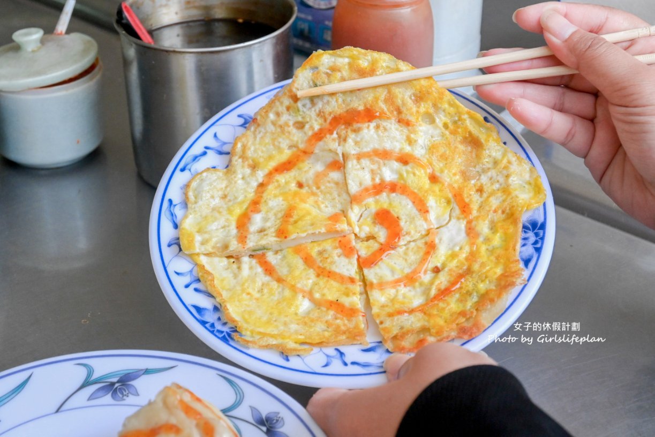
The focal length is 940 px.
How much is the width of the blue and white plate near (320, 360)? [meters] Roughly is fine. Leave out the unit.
0.21

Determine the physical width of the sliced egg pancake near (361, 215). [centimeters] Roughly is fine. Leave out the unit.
21

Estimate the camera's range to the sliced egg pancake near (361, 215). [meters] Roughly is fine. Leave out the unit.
0.54

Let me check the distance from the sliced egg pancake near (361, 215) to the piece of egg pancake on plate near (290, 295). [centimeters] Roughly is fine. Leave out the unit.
6

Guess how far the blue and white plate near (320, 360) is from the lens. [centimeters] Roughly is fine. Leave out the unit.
47

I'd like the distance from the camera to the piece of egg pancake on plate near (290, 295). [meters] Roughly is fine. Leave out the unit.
0.51

